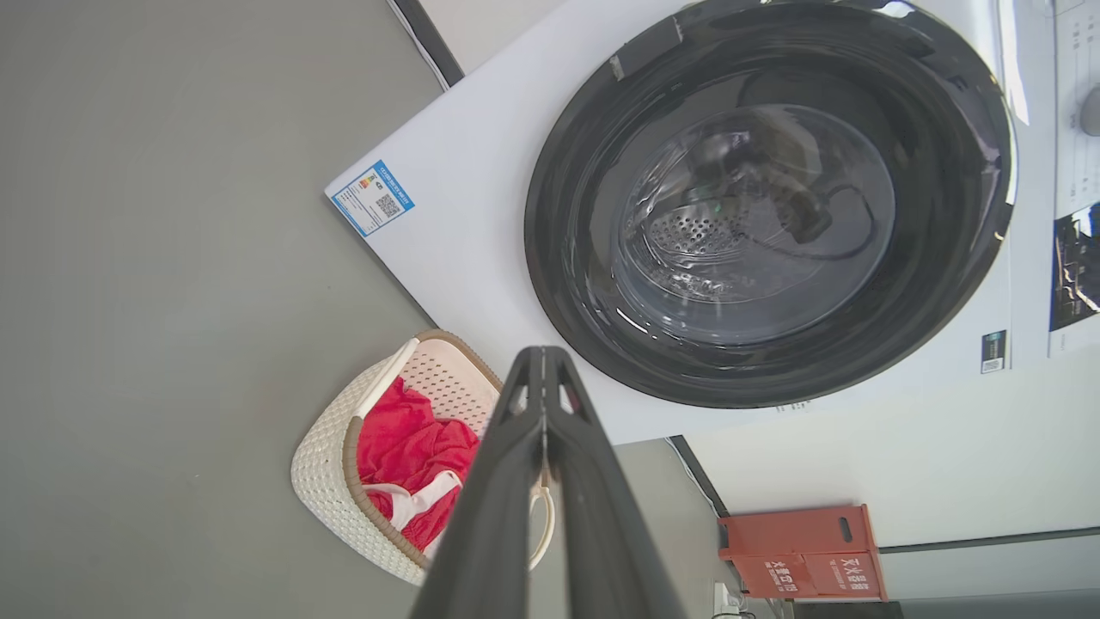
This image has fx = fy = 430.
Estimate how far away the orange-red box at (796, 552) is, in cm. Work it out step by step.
Physical size ≈ 47.5 cm
Edges: (718, 552), (878, 552)
Size in pixels = 878 - 718 = 160 px
Distance from the camera = focal length · physical size / size in pixels = 430 · 47.5 / 160 = 127.7 cm
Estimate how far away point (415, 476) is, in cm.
52.6
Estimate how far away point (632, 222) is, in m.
0.551
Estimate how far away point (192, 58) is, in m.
0.530
